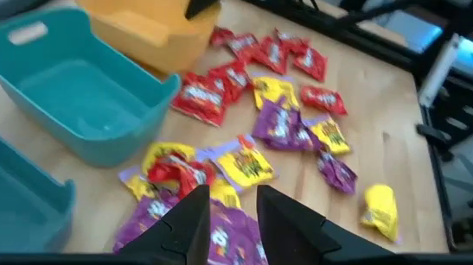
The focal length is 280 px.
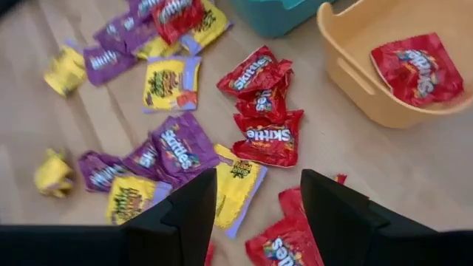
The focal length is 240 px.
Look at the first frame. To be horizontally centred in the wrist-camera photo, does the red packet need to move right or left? Left
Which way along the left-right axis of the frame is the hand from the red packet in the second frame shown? Left
